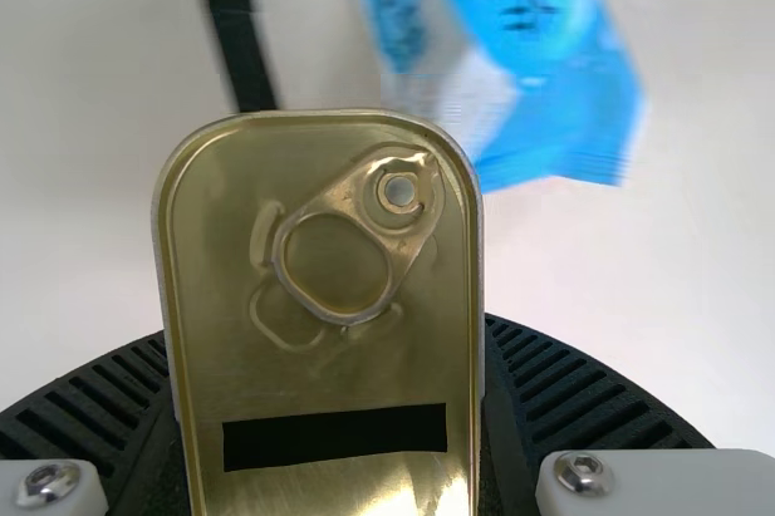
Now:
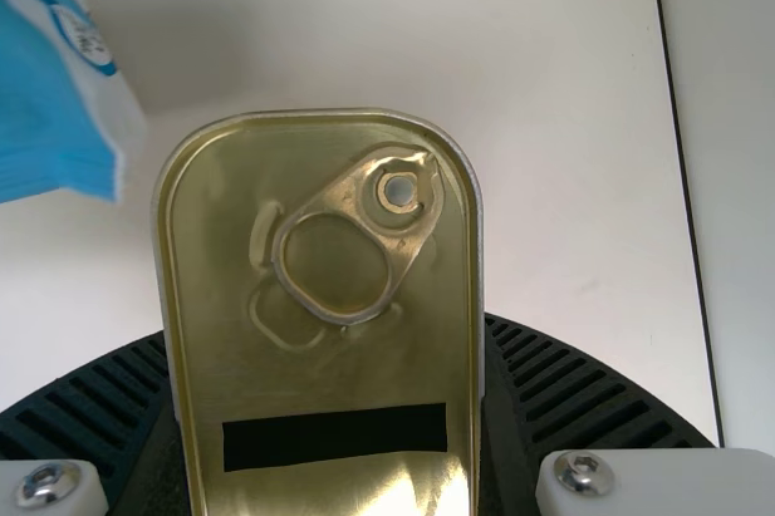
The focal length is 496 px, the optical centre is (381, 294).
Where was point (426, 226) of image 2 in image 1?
moved
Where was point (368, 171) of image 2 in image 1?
moved
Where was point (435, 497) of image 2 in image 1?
moved
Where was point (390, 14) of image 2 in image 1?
[740, 33]
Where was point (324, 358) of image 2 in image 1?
moved
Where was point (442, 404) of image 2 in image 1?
moved
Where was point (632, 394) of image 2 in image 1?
on the gripper
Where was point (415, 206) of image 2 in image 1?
moved
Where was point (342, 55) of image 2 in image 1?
[701, 66]
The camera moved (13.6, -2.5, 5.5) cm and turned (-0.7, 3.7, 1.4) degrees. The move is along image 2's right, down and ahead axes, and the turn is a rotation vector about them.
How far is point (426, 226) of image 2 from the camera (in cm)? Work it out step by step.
Same point in image 1: it moved, so can't triangulate
Depth ≈ 8.2 cm
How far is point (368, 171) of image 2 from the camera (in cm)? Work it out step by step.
Same point in image 1: it moved, so can't triangulate
Depth ≈ 7.9 cm
